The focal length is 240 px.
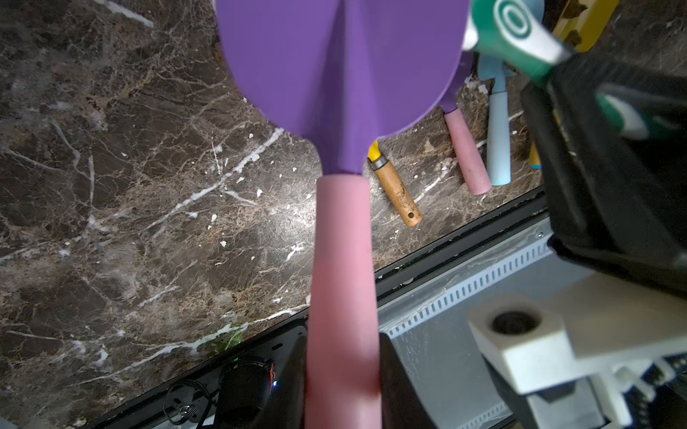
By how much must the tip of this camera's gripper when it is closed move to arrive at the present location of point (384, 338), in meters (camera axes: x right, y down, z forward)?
(0.015, -0.011, -0.017)

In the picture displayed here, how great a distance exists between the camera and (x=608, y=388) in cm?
9.1

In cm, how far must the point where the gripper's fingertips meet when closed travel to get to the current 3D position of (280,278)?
22.4

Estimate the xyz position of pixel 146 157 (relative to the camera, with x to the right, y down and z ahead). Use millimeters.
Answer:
(-180, -45, 227)

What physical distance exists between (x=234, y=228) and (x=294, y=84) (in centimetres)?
22.6

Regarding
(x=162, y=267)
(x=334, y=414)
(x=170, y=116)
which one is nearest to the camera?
(x=334, y=414)

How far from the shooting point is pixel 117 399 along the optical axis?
1.009ft

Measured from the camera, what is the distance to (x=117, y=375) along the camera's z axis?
296 mm

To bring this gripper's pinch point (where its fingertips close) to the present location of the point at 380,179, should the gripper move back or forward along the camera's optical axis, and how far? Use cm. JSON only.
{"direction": "forward", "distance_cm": 17.8}

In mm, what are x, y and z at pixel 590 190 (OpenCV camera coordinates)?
(108, -7, 102)

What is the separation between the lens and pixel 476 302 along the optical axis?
40.4 cm

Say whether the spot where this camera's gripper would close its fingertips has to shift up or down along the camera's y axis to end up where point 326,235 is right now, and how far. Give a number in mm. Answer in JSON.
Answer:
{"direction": "up", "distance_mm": 43}

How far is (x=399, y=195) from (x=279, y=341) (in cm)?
24.5

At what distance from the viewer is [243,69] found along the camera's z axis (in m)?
0.074

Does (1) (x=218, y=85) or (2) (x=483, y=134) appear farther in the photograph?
(2) (x=483, y=134)

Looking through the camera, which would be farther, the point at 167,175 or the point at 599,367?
the point at 167,175

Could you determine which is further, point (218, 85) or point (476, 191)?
point (476, 191)

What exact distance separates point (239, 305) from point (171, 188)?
15.3cm

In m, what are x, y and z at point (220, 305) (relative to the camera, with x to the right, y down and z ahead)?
(-0.145, 0.113, 0.298)

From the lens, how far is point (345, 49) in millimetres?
72

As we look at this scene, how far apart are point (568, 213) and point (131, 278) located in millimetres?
373

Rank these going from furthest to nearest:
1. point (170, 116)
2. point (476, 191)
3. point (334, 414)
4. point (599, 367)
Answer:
1. point (476, 191)
2. point (170, 116)
3. point (599, 367)
4. point (334, 414)

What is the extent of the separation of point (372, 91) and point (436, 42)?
22mm

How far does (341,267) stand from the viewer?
0.224 ft

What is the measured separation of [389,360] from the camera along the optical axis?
70mm

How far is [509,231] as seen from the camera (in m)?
0.371

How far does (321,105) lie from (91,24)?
243 mm
